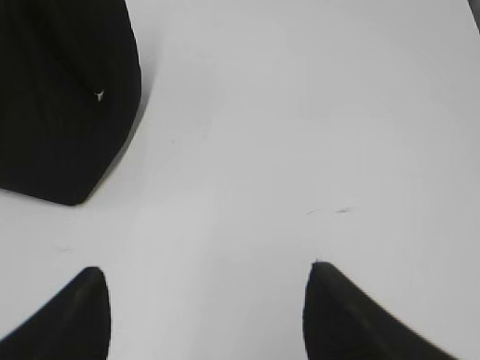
end effector to the black bag at (4, 134) axial ... 235 millimeters.
the black bag at (4, 134) lateral offset ... 147 millimeters left.
